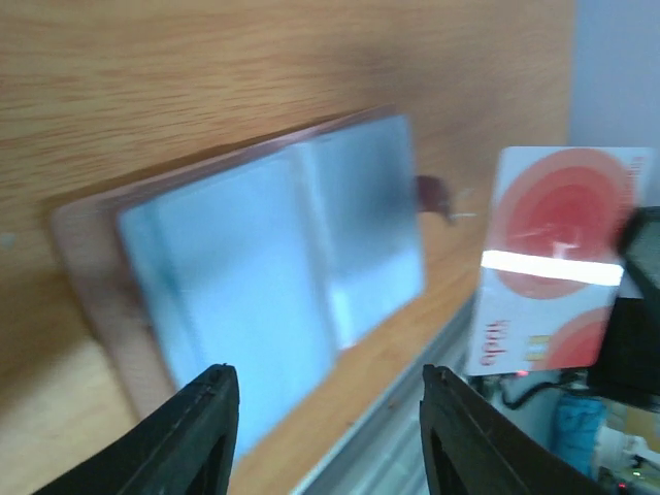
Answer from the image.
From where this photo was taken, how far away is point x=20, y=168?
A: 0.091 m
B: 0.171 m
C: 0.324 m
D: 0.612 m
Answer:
A
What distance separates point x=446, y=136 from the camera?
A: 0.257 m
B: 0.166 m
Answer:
A
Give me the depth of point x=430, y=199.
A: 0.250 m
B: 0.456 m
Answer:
A
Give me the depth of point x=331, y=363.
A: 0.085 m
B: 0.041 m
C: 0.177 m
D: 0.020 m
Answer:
C
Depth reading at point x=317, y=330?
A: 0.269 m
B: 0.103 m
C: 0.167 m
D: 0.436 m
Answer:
C
